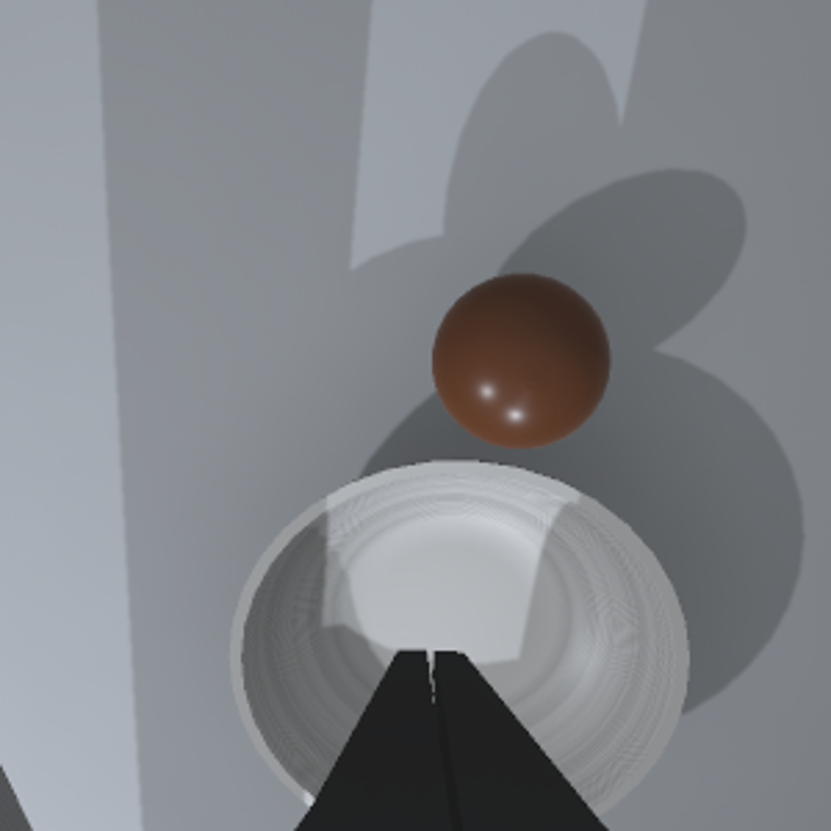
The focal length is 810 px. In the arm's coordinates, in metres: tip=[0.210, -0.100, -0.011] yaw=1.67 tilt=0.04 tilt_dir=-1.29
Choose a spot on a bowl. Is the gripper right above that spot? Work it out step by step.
Bowl: at (477, 594)
Going straight down, the gripper lands at: (423, 472)
Error right in the picture ≈ 0.018 m
Error up in the picture ≈ -0.044 m
Picture right, in the arm's axes = (cos(yaw), sin(yaw)) = (cos(1.67), sin(1.67)) = (-0.099, 0.995)
Picture up, in the arm's axes = (-sin(yaw), cos(yaw)) = (-0.995, -0.099)
Move = error right · picture right + error up · picture up = 0.018 · (-0.099, 0.995) + (-0.044) · (-0.995, -0.099) = (0.042, 0.022) m
Goal = tip + move = (0.210, -0.100) + (0.042, 0.022) = (0.252, -0.078) m
Length of the move = √(0.042² + 0.022²) = 0.047 m
Lined up (within 0.02 m)? 0.047 ≥ 0.02, so no
